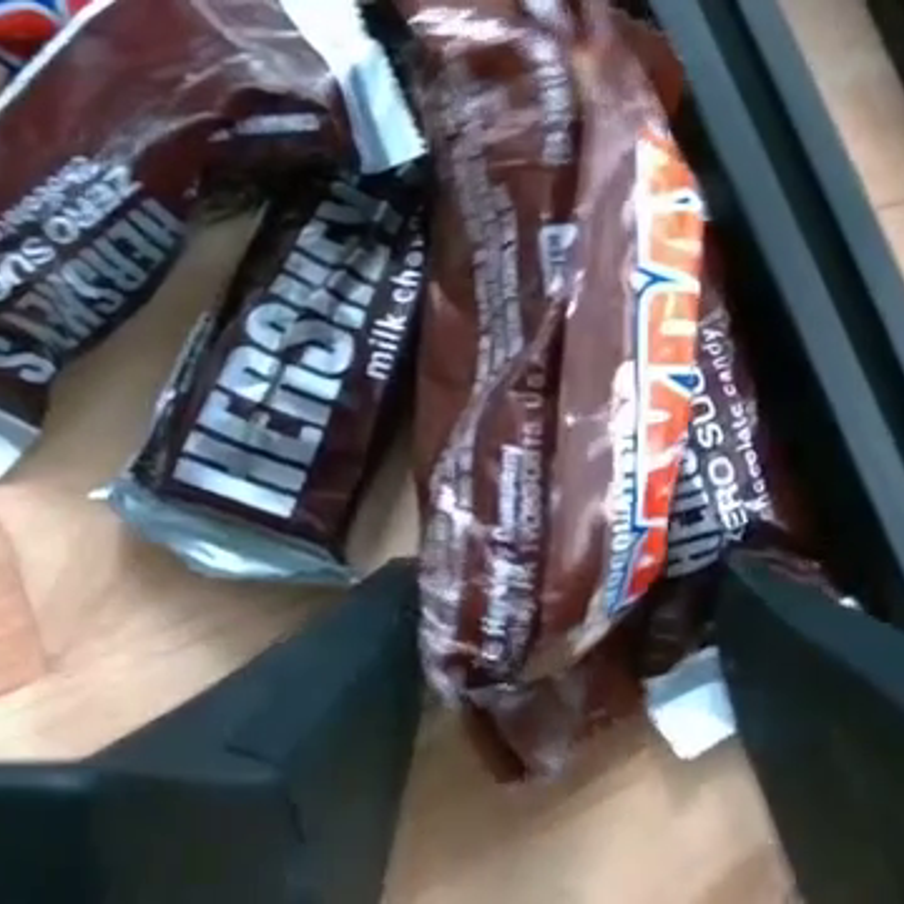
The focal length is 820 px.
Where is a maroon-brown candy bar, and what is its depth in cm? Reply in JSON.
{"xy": [282, 400], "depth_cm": 9.7}
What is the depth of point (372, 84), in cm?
9.3
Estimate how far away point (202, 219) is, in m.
0.101
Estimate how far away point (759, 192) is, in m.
0.105
